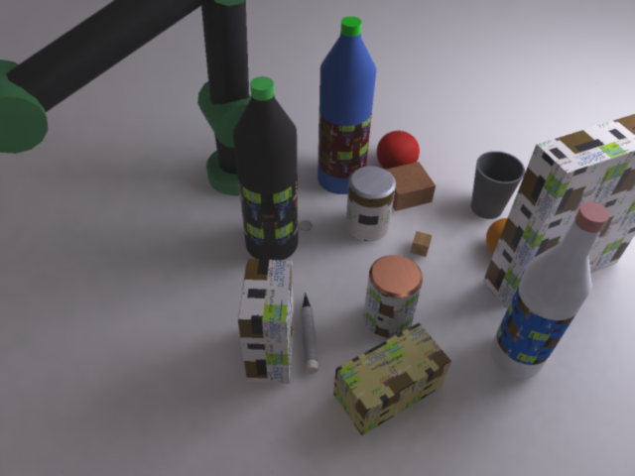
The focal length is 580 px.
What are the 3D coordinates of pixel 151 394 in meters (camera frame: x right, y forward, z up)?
(-0.227, 0.794, -0.213)

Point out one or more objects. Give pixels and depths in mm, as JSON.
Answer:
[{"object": "bottle", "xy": [267, 175], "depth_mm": 803}, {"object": "box", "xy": [560, 197], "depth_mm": 720}]

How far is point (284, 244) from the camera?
0.924m

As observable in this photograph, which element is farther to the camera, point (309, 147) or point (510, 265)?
point (309, 147)

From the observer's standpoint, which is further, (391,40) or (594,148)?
(391,40)

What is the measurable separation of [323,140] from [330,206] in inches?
4.79

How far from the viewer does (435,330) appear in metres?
0.869

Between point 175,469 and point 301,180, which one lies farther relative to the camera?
point 301,180

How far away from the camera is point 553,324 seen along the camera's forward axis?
713 mm

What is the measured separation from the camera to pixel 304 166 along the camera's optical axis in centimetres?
110.3

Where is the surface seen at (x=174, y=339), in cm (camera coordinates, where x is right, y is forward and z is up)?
(-20.9, 85.1, -14.9)

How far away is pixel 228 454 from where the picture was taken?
742 mm

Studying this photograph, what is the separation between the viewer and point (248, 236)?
924mm

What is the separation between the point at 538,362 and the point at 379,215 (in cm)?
32.0

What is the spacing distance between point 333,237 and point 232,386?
31.1 centimetres

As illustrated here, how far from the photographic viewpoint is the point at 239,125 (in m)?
0.781

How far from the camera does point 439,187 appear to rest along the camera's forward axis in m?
1.070

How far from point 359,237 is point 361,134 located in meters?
0.171
